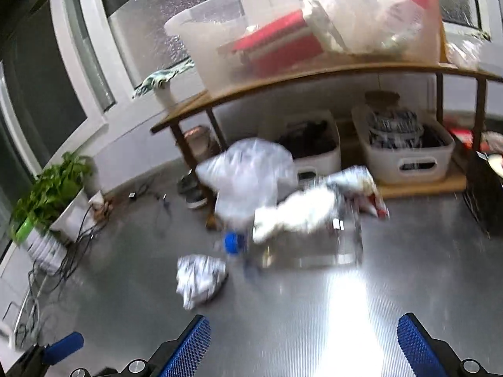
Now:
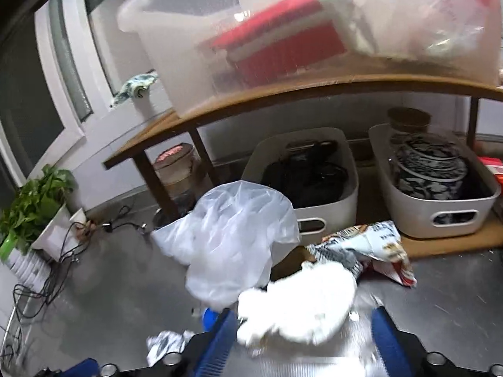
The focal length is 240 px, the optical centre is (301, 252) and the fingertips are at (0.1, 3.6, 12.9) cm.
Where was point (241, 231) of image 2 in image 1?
[257, 168]
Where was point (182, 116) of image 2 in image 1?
[213, 96]
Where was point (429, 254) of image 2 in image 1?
[400, 196]
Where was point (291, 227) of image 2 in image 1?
[291, 172]
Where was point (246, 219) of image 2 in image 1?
[261, 161]
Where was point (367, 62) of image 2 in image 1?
[340, 58]
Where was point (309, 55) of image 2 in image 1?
[299, 56]
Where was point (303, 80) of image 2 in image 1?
[296, 72]
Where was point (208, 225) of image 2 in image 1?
[234, 164]
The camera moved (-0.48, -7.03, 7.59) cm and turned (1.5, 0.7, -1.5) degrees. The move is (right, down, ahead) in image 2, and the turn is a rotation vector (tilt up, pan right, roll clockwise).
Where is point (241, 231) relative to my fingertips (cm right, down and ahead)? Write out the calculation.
Match in image 1: (257, 168)
Lens distortion: too large to triangulate
Depth by eye ≈ 17.0 cm
Right of the camera ≈ -4.4 cm
Down from the camera ≈ -1.6 cm
Offset = (right, down, depth) − fingertips = (-4.4, -1.6, 17.0) − (0.1, 3.6, 12.9) = (-4.5, -5.2, 4.1) cm
Would the fingertips close on that exact spot? no
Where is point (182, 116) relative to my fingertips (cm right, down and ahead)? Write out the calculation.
Match in image 1: (213, 96)
Lens distortion: noticeable, but triangulation still works here
Without the rotation = (213, 96) rotated by (-1.5, -0.7, 1.5) degrees = (215, 102)
Parallax in x = 215 − 182 = 33 px
Pixels from centre = 215 − 301 = -86 px
Depth = (focal length × move right − pixels from centre × move ahead) / parallax = (240 × (-0.48) − (-86) × 7.59) / 33 = (-115.2 − (-652.74)) / 33 = 537.54 / 33 = 16.3 cm
Right of the camera ≈ -10.2 cm
Down from the camera ≈ -11.7 cm
Offset = (right, down, depth) − fingertips = (-10.2, -11.7, 16.3) − (0.1, 3.6, 12.9) = (-10.3, -15.3, 3.4) cm
Would the fingertips close on that exact spot? no
